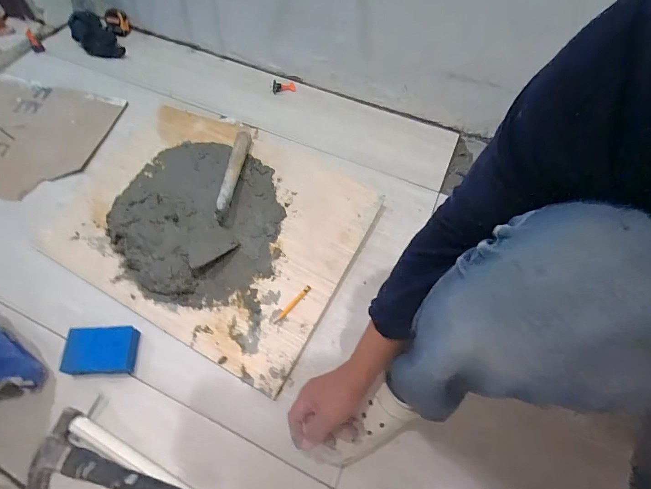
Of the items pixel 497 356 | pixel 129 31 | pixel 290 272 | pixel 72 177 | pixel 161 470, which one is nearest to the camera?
pixel 497 356

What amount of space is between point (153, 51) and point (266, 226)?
677 mm

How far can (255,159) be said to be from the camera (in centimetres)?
77.2

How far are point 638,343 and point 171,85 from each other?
1.03 metres

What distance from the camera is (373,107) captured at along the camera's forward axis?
0.91 meters

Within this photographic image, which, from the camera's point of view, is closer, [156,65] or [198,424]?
[198,424]

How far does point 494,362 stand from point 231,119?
79.2 centimetres

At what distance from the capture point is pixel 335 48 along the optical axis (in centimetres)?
81.1

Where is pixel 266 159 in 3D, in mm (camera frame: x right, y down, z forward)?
(-136, -192, 777)

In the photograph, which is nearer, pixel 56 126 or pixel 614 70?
pixel 614 70

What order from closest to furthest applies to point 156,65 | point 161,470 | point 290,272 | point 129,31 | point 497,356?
point 497,356 → point 161,470 → point 290,272 → point 156,65 → point 129,31

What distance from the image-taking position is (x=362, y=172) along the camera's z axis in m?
0.82

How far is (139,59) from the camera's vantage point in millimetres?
933

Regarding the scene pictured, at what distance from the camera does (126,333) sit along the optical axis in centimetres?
58.6

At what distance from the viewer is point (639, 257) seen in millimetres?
178

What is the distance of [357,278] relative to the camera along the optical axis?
0.68m

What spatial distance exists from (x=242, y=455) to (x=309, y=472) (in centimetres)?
10.7

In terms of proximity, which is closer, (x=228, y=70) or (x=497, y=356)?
(x=497, y=356)

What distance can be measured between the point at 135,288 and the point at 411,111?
2.522 feet

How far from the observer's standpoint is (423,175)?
32.81 inches

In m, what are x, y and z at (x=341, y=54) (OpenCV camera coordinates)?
(0.034, -0.449, 0.827)

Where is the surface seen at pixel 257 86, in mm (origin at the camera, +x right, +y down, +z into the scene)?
(-189, -429, 934)
